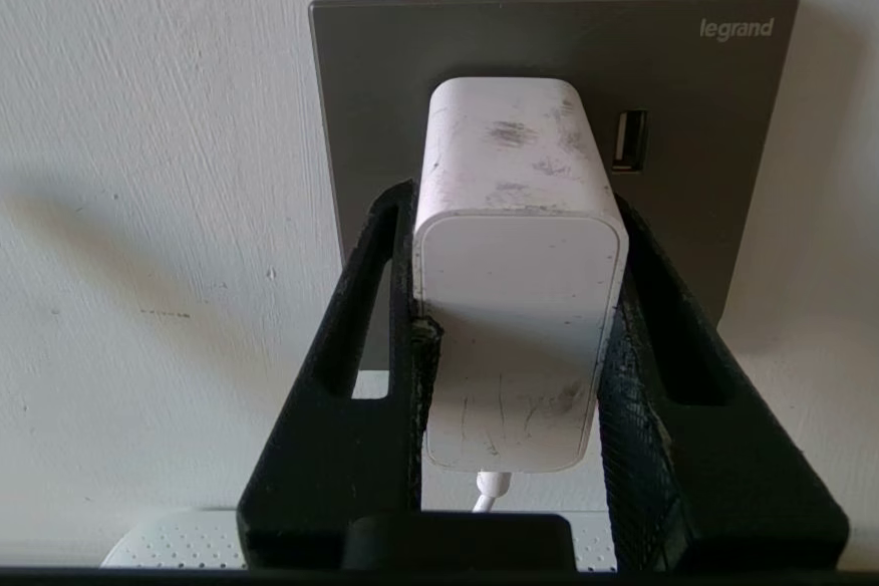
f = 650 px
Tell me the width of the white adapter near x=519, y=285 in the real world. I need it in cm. 3 cm
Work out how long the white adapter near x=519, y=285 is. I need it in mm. 66 mm
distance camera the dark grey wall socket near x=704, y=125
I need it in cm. 11 cm
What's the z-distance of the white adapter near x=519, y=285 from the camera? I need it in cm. 9 cm
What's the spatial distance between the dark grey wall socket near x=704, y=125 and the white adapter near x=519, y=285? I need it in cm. 5 cm
